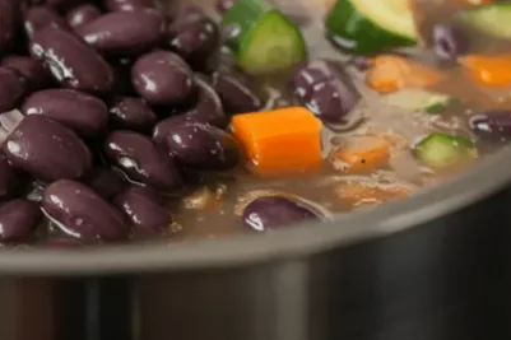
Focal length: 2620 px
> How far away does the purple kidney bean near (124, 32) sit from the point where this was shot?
Approx. 51.3 cm.
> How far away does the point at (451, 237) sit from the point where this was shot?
Approx. 41.1 cm.
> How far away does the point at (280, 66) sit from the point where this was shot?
Approx. 53.6 cm.
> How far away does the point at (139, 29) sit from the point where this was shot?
Approx. 51.3 cm.
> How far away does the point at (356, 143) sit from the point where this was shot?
Approx. 51.4 cm.
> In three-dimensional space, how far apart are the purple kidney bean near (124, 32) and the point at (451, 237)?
Approx. 11.8 cm.
